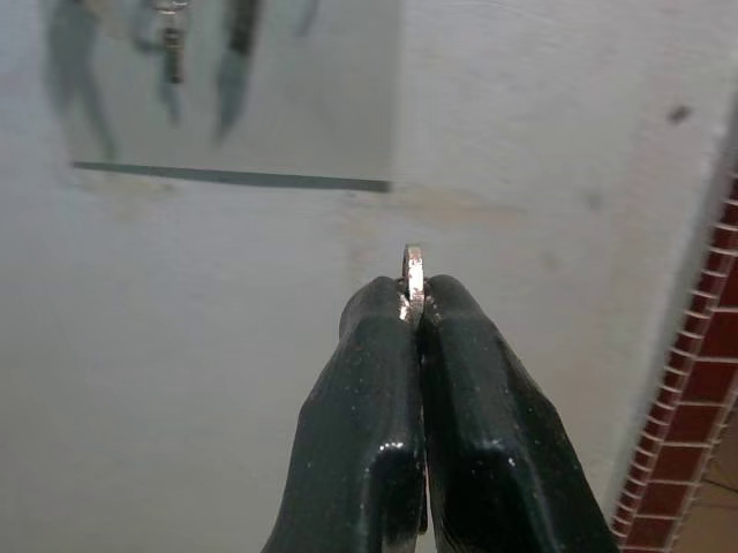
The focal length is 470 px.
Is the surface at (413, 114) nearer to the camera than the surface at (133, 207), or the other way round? The surface at (413, 114) is nearer the lens.
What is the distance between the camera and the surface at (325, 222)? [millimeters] It's roughly 406 millimeters from the lens.
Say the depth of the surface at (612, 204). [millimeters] About 377 millimeters.
